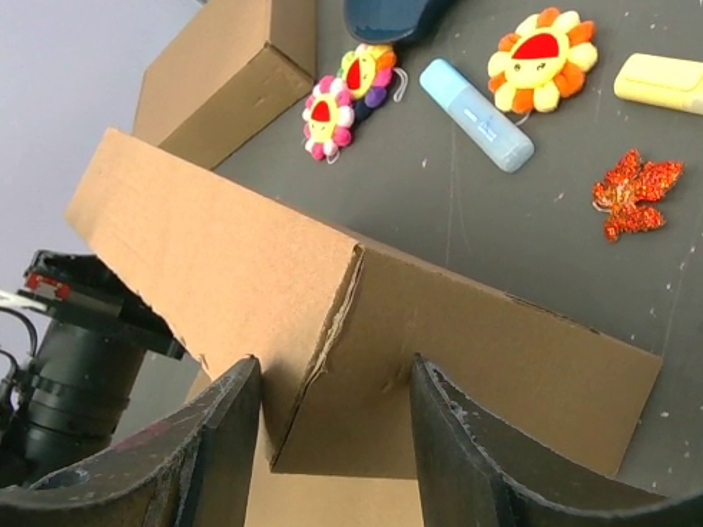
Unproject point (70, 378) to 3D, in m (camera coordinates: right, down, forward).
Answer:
(-0.153, 0.063, 0.301)

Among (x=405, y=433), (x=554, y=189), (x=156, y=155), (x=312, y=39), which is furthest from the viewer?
(x=312, y=39)

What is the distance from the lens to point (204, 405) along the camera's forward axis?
0.107 metres

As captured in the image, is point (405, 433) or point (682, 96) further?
point (682, 96)

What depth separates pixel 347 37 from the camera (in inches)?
21.20

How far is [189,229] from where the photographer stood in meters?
0.205

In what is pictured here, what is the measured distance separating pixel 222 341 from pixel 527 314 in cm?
9.5

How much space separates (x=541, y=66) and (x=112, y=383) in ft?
1.011

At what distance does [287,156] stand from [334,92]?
0.297 ft

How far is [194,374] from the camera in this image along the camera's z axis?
51.2 cm

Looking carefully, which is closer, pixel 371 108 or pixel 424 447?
pixel 424 447

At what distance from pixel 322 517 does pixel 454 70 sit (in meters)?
0.310

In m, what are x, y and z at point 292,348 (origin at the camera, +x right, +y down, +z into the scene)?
(-0.015, 0.021, 0.140)

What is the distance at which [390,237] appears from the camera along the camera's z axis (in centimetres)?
39.9

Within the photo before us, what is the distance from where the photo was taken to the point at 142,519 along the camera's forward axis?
0.200 feet

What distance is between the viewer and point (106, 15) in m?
0.786

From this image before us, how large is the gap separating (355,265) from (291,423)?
0.134ft

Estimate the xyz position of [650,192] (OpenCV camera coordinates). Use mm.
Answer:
(144, -34, 270)

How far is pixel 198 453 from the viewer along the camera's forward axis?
0.086 meters

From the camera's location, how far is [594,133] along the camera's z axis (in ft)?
1.029

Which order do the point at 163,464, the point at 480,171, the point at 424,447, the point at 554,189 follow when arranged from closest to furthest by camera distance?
the point at 163,464, the point at 424,447, the point at 554,189, the point at 480,171

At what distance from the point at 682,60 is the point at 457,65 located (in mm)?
168

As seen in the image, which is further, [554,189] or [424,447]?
[554,189]
